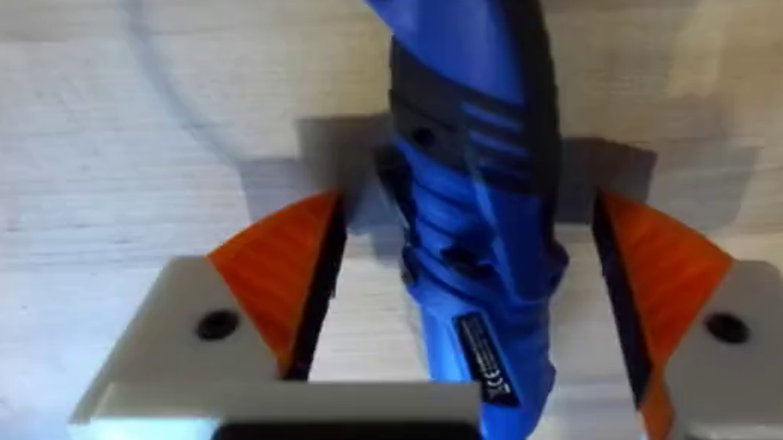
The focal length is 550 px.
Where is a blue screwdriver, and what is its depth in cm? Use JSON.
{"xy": [452, 58], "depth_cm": 13.6}
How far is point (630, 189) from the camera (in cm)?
20.3
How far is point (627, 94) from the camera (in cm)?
18.3
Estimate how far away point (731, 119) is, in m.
0.189
